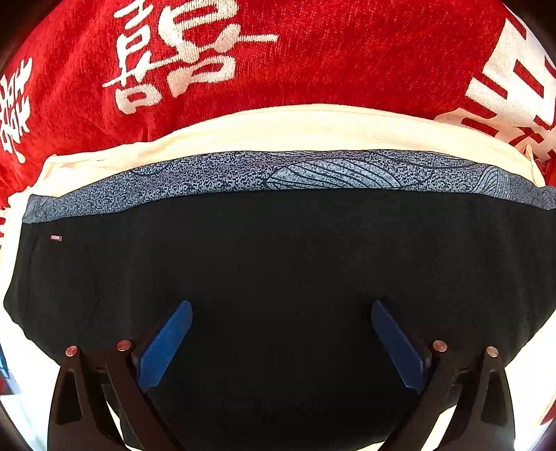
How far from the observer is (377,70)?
126mm

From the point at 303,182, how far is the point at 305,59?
99 mm

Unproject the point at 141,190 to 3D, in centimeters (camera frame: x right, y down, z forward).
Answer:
(-10.9, -2.9, 14.6)

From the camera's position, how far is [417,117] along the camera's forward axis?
159mm

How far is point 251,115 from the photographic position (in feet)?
0.551

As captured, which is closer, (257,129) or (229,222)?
(229,222)

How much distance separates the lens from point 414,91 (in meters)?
0.136

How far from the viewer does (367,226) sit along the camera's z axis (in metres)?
0.126

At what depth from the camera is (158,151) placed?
0.593 ft

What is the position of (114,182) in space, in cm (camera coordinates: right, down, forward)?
(-14.8, -4.1, 15.1)

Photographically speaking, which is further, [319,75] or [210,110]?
[210,110]

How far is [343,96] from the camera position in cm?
15.9

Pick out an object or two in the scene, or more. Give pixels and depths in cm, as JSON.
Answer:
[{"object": "speckled blue-grey waistband", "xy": [279, 173], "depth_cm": 13.5}, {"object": "cream cloth", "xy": [295, 129], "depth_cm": 16.2}, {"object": "red blanket", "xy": [330, 68], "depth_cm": 13.3}]

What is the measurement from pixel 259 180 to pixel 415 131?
14.9 cm

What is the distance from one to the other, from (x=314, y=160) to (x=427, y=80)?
0.449 feet

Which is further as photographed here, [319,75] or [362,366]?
[319,75]

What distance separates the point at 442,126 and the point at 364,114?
0.092 metres

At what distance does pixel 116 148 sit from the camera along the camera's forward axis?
195 mm
